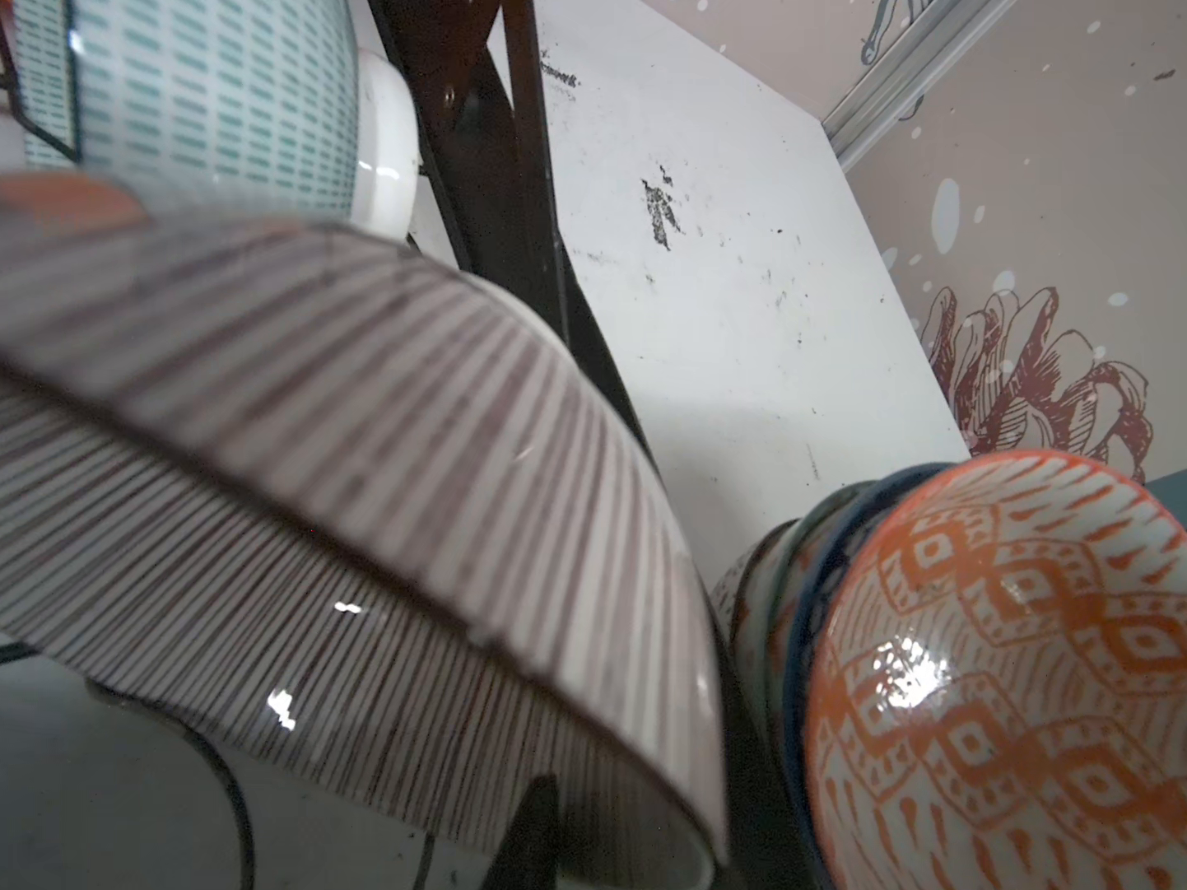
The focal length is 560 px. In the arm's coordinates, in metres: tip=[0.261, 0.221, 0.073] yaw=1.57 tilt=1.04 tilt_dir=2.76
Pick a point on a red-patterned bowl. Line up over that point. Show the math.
Red-patterned bowl: at (1028, 743)
Spot straight below the gripper: (460, 796)
Error right in the picture ≈ 0.144 m
Error up in the picture ≈ 0.011 m
Picture right, in the arm's axes = (cos(yaw), sin(yaw)) = (cos(1.57), sin(1.57)) = (0.001, 1.000)
Picture up, in the arm's axes = (-sin(yaw), cos(yaw)) = (-1.000, 0.001)
Move = error right · picture right + error up · picture up = 0.144 · (0.001, 1.000) + 0.011 · (-1.000, 0.001) = (-0.011, 0.144) m
Target = tip + move = (0.261, 0.221) + (-0.011, 0.144) = (0.250, 0.365) m
Distance to move = √((-0.011)² + 0.144²) = 0.144 m
Lined up before moving (within 0.02 m)? 0.144 ≥ 0.02, so no
